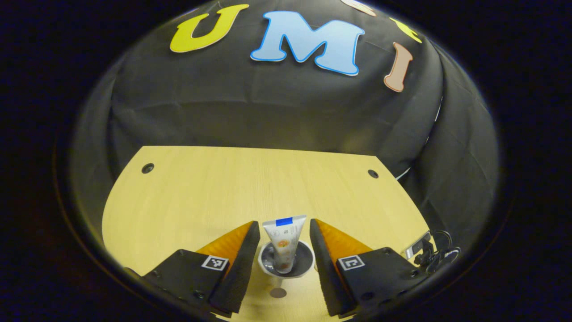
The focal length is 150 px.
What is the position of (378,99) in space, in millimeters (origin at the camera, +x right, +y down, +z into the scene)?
(361, -284, 414)

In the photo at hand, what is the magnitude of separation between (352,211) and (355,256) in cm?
34.2

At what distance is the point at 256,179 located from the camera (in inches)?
15.89

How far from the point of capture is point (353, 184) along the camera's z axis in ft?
1.504

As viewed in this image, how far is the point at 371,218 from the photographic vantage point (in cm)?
33.4

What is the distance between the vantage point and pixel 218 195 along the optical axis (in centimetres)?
32.7

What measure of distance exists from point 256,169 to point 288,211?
0.592ft

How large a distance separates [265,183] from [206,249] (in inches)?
12.49

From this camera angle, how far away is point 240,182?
14.97 inches

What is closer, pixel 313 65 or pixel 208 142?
pixel 313 65

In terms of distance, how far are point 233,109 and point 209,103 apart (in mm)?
88

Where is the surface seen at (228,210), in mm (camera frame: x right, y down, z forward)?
(-134, 122, 298)

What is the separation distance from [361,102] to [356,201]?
401 mm

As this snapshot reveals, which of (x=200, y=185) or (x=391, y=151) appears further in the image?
(x=391, y=151)

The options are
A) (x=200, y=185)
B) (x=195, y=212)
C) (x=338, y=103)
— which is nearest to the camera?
(x=195, y=212)

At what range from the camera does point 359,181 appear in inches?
18.53

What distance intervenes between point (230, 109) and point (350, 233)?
0.543m

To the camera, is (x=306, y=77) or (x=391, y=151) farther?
(x=391, y=151)

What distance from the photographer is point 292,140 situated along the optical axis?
0.529 m

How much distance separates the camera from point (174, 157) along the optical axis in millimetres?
395

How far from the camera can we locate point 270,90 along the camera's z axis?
0.386 meters

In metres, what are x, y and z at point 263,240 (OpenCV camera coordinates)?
(-0.045, 0.181, 0.257)

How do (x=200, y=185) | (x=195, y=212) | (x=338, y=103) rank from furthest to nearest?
1. (x=338, y=103)
2. (x=200, y=185)
3. (x=195, y=212)
